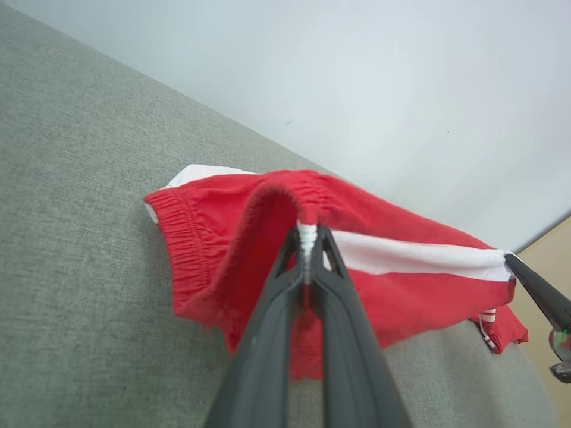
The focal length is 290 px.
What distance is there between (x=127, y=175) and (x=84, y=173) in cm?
2.5

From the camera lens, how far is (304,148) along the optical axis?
644 millimetres

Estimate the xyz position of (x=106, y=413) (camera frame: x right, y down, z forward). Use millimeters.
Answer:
(-71, 79, 117)

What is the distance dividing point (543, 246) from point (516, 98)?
2.292ft

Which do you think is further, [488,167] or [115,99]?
[488,167]

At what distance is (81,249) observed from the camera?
0.480ft

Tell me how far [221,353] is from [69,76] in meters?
0.24

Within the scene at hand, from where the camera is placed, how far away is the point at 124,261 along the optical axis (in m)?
0.16

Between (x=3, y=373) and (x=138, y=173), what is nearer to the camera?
(x=3, y=373)

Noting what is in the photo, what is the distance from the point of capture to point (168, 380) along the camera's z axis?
0.14 meters

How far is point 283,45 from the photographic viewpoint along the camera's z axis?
49.9 centimetres

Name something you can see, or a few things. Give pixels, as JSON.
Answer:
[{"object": "garment", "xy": [397, 286]}]

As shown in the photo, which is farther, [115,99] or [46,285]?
[115,99]

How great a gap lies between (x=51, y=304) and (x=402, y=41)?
0.65 metres

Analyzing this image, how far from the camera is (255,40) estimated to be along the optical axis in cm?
48.3

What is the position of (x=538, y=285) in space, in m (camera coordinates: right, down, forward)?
(0.226, 0.065, 0.244)

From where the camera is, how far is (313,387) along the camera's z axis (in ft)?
0.60

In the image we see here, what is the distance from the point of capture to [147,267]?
0.531ft
